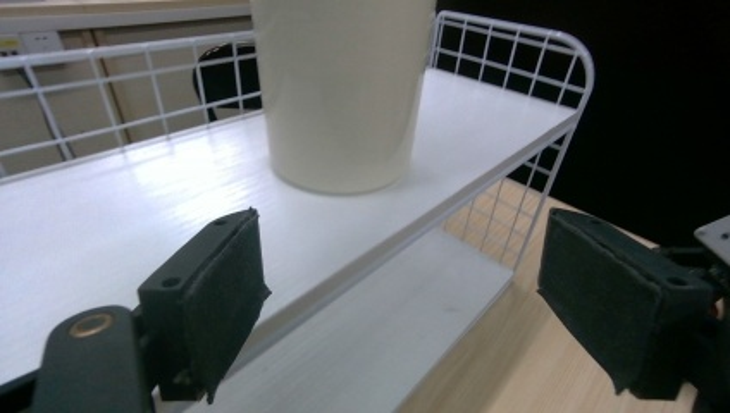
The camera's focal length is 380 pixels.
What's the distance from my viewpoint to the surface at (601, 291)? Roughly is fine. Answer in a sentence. It's 8 centimeters away.
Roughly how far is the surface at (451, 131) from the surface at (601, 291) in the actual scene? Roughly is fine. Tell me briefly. About 19 centimeters.
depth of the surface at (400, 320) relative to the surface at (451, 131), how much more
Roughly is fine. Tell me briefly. 10 centimeters farther.
